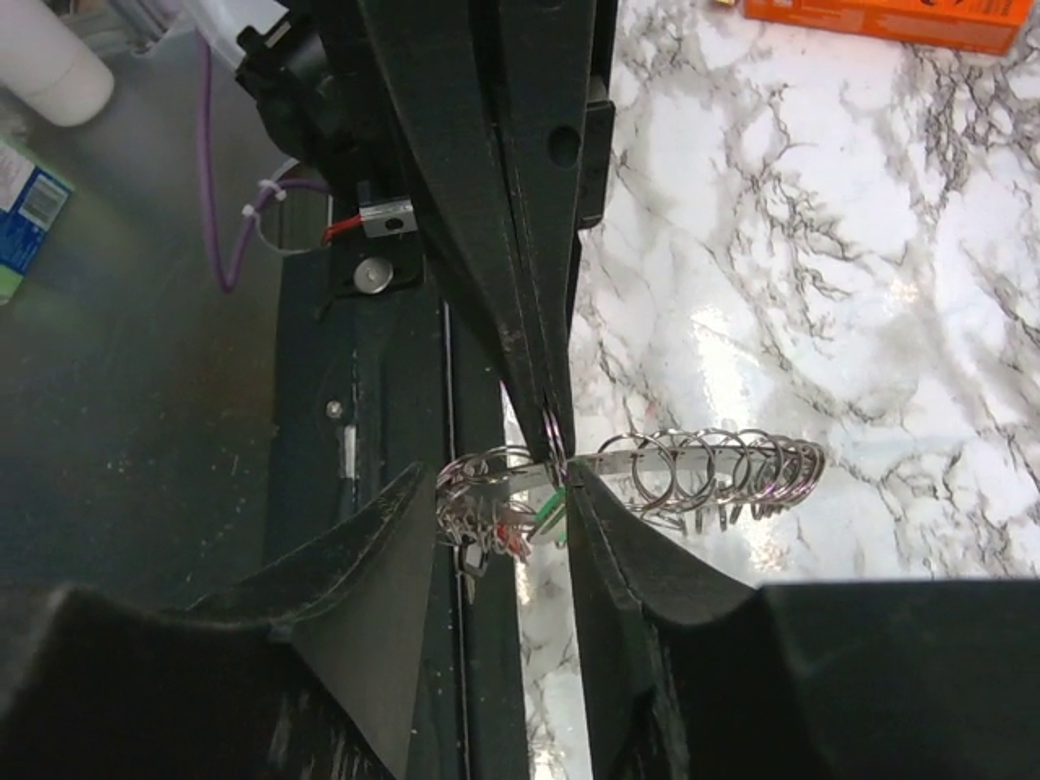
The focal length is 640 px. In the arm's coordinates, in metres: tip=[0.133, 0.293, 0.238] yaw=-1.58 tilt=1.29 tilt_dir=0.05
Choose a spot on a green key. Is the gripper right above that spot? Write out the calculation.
Green key: pixel (551, 517)
Going straight down, the gripper lands at: (533, 516)
Gap right in the image: about 0.005 m
Gap up in the image: about 0.000 m
Image right, in the arm's axes = (cos(yaw), sin(yaw)) = (cos(-1.58), sin(-1.58)) = (-0.009, -1.000)
Image up, in the arm's axes = (-sin(yaw), cos(yaw)) = (1.000, -0.009)
Move = gap right * image right + gap up * image up = 0.005 * (-0.009, -1.000) + 0.000 * (1.000, -0.009) = (0.000, -0.005) m
Goal = tip + move = (0.133, 0.293) + (0.000, -0.005) = (0.133, 0.288) m
Length of the move = sqrt(0.000^2 + (-0.005)^2) = 0.005 m
Lined up (within 0.02 m)? 0.005 < 0.02, so yes
